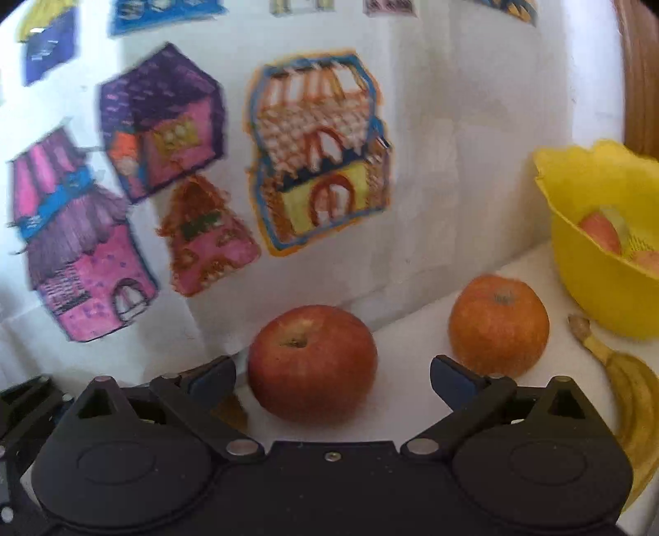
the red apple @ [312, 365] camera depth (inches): 6
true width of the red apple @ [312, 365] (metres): 0.07
